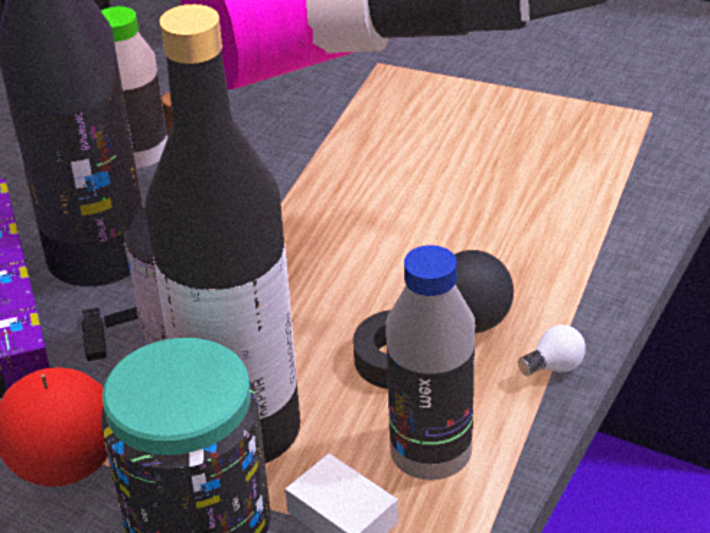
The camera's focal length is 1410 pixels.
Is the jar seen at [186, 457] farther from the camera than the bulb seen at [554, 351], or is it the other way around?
The bulb
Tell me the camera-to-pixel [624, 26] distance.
1291 millimetres
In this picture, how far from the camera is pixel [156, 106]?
1125 millimetres
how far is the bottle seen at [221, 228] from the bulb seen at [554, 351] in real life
268 millimetres
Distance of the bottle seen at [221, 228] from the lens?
773 millimetres
